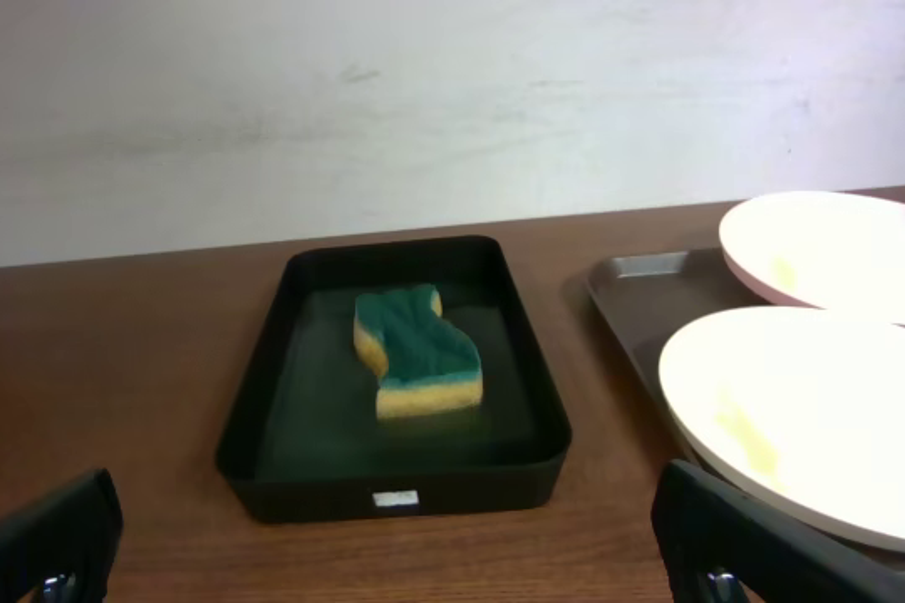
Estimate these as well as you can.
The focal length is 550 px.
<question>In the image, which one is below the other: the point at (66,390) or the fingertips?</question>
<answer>The fingertips</answer>
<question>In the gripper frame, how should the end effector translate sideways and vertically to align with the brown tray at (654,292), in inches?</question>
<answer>Right by 8.7 inches and down by 4.7 inches</answer>
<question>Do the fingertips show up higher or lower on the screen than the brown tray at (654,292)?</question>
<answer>Lower</answer>
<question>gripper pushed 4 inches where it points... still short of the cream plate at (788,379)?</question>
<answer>Yes</answer>
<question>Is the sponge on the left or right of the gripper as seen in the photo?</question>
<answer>Right</answer>
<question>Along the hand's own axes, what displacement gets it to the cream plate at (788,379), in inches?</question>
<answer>Right by 10.2 inches, down by 5.0 inches and forward by 8.7 inches</answer>
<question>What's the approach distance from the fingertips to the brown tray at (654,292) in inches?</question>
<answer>About 13.5 inches</answer>
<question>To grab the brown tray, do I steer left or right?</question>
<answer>Right</answer>
